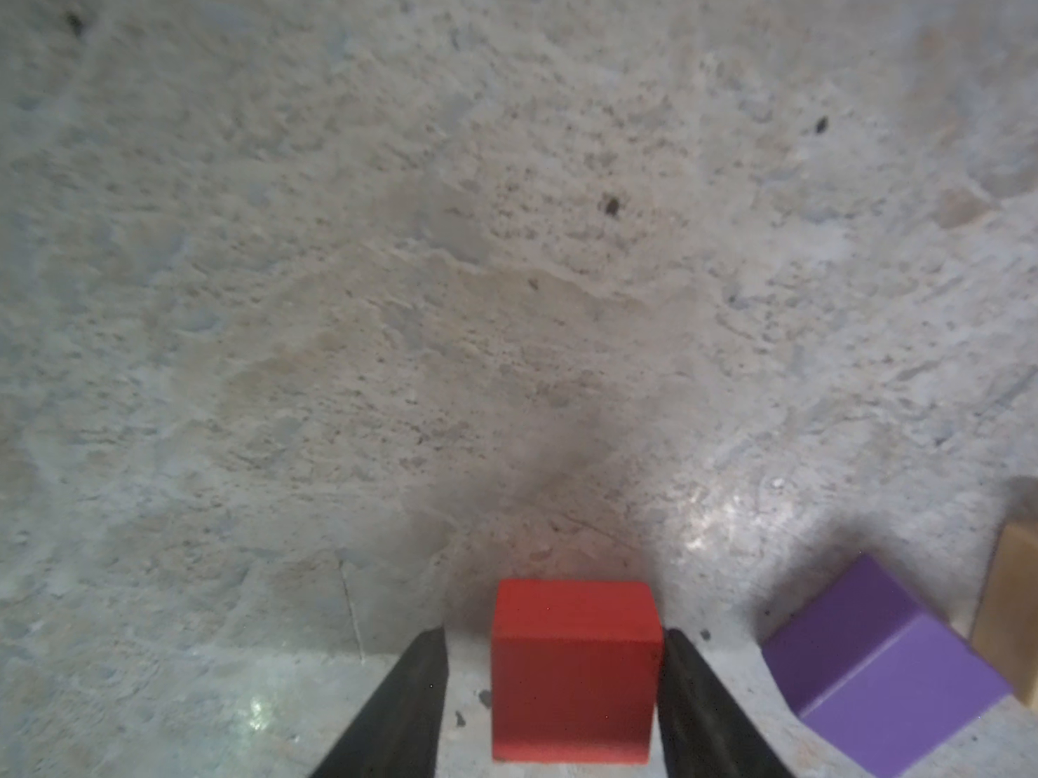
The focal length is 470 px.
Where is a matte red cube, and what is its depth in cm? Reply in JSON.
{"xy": [577, 636], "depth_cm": 8.3}
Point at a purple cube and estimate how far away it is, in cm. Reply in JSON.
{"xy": [881, 680], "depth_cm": 8.5}
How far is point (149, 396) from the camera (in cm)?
8.4
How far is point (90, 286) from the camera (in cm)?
7.8
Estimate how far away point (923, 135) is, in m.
0.073
